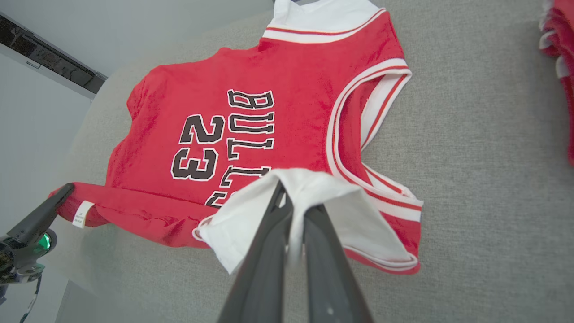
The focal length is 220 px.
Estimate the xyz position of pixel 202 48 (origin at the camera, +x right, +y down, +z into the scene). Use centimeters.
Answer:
(-14.5, -19.5, 38.9)

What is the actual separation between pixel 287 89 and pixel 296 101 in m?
0.023

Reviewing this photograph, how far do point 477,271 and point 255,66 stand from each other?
307 millimetres

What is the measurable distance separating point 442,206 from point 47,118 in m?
1.216

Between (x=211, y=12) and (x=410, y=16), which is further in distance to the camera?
(x=211, y=12)

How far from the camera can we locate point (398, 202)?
174 millimetres

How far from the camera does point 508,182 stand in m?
0.156

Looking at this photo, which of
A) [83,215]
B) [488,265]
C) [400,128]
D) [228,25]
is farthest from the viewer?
[228,25]

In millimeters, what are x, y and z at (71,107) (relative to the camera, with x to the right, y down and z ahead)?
(-877, -211, 884)

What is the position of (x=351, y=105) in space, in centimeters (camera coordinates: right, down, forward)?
(6.3, -5.2, 21.4)

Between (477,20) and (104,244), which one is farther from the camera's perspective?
(104,244)

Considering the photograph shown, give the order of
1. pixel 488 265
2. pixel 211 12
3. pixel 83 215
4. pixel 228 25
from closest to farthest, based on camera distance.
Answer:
pixel 488 265
pixel 83 215
pixel 228 25
pixel 211 12

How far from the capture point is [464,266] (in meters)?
0.152

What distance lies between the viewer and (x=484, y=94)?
182 millimetres

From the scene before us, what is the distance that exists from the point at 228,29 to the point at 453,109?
1.183 feet

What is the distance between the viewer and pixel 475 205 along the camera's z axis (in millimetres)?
160

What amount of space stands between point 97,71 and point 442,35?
1432 mm

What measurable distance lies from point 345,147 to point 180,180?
0.207m

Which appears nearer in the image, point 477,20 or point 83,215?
point 477,20

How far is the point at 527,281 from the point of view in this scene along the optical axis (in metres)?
0.137

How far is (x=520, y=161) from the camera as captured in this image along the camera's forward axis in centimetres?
15.7

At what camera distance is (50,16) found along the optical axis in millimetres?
797

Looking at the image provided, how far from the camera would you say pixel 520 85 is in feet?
0.571
